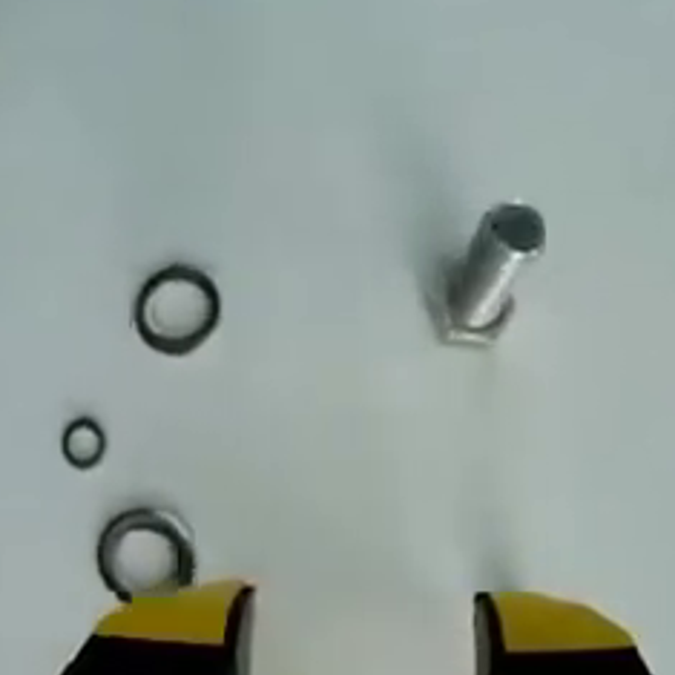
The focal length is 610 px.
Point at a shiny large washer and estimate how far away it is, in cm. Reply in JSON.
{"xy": [145, 555], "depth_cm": 19.0}
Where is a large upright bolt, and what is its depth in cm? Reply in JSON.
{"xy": [489, 271], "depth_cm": 17.2}
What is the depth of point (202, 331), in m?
0.214
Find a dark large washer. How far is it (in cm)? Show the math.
Position in the image: (173, 305)
Opposite edges: (144, 342), (209, 277)
Span in pixels = √((209 - 144)² + (342 - 277)²) = 92 px
Physical span ≈ 3.4 cm
Depth = focal length × physical span / span in pixels = 610 × 3.4 / 92 = 22.5 cm
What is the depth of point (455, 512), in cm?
19.8
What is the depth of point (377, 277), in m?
0.225
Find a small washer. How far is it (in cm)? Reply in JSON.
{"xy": [81, 446], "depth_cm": 20.1}
